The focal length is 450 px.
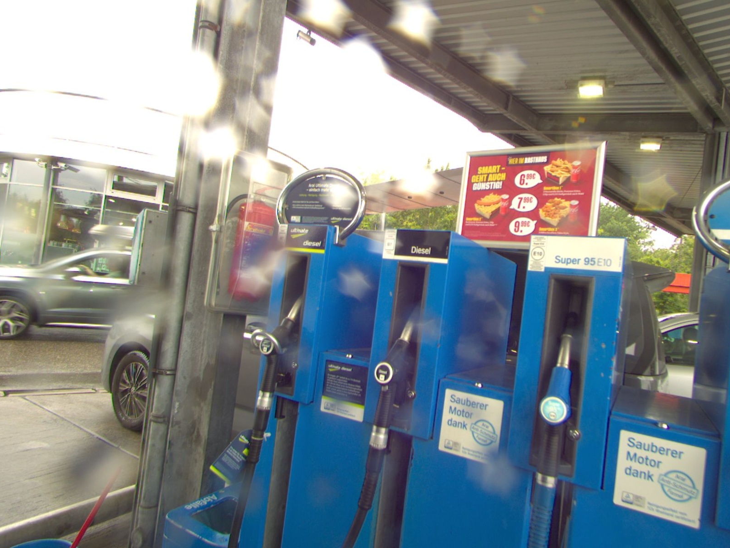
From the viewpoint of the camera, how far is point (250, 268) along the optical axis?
1793mm

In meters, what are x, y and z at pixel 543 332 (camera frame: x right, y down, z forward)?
(0.85, 0.27, 2.11)

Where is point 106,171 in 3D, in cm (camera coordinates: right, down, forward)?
(-743, -284, 1346)

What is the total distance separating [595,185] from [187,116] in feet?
5.82

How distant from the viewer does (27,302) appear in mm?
7083

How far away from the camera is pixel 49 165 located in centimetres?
1331

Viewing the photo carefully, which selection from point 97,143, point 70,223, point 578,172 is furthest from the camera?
point 70,223

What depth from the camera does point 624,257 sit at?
1.23 meters

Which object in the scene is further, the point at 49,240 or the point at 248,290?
the point at 49,240

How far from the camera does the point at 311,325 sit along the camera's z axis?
2.99 metres

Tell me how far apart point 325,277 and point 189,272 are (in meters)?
0.88

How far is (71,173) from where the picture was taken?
49.9ft

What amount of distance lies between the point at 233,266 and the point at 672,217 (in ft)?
50.9

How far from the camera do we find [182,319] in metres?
3.64

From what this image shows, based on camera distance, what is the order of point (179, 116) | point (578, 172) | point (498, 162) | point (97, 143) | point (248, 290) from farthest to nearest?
1. point (97, 143)
2. point (179, 116)
3. point (248, 290)
4. point (498, 162)
5. point (578, 172)

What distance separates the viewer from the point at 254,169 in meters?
2.00

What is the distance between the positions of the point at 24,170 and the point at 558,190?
18912mm

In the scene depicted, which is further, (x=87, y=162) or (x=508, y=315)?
(x=87, y=162)

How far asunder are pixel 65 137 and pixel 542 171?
15.2 meters

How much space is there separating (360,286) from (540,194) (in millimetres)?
632

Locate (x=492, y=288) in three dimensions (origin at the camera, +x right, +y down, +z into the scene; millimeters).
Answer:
(377, 41, 1310)

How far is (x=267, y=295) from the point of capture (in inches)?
73.4

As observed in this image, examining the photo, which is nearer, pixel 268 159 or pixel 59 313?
pixel 268 159
